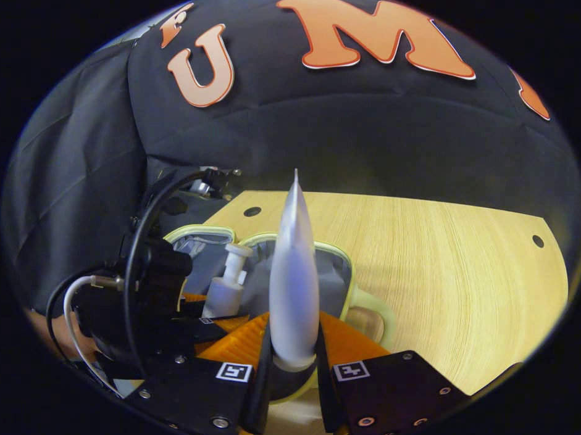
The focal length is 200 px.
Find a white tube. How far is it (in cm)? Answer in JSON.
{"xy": [294, 302], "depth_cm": 9.6}
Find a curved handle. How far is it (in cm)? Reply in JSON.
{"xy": [363, 300], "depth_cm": 23.4}
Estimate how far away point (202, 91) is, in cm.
38.4
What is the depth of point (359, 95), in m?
0.290
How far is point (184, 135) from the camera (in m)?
0.524
